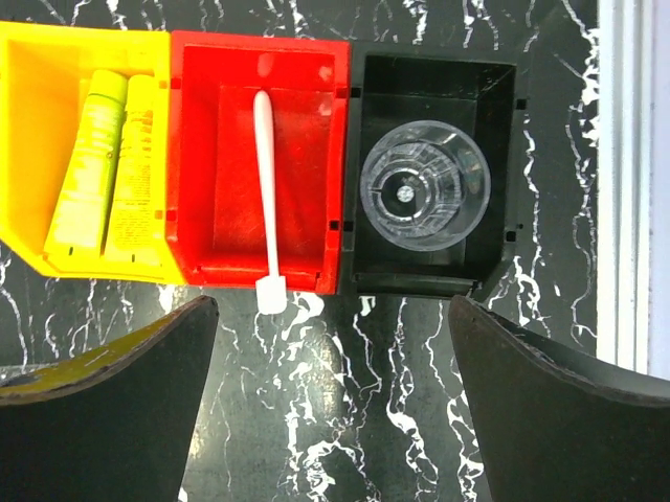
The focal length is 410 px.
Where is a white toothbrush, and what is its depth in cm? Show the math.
Position in the image: (270, 288)
Opposite edges: (258, 93), (273, 312)
Apparent span = sqrt((273 - 258)^2 + (312 - 93)^2) = 220 px
Actual span: about 17.9 cm
Depth = focal length * actual span / apparent span = 410 * 17.9 / 220 = 33.4 cm
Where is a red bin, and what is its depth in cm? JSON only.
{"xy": [215, 229], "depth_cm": 35.5}
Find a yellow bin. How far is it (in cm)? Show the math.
Position in the image: (47, 62)
Opposite edges: (92, 29), (92, 277)
Apparent span = 277 - 29 = 248 px
Actual span: about 18.2 cm
Depth = focal length * actual span / apparent span = 410 * 18.2 / 248 = 30.1 cm
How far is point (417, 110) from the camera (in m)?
0.348
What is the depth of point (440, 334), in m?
0.366
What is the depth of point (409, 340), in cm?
36.7
